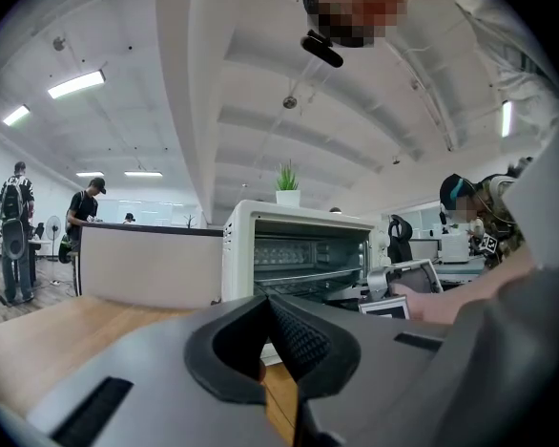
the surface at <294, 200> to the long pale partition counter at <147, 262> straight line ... 0.5 meters
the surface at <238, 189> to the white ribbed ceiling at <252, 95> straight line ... 3.7 meters
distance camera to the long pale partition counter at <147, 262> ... 0.3 meters
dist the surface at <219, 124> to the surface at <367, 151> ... 4.1 meters
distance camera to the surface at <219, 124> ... 2.7 meters
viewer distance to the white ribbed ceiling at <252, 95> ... 2.2 meters
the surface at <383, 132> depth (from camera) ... 2.7 meters
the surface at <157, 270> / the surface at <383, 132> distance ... 4.3 meters
